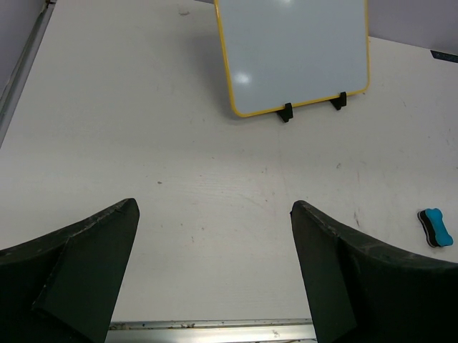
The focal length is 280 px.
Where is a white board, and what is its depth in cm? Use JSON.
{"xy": [298, 53], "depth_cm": 55.1}
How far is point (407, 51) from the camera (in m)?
0.783
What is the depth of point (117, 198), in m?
0.443
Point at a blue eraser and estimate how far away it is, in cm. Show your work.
Pixel: (438, 237)
Endpoints: (427, 208), (442, 246)
Size in the image = √((442 - 427)² + (246 - 208)²) = 41 px
True size ≈ 7.2 cm
Distance from the camera = focal length · true size / size in the image = 280 · 7.2 / 41 = 49.2 cm
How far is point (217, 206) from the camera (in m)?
0.473
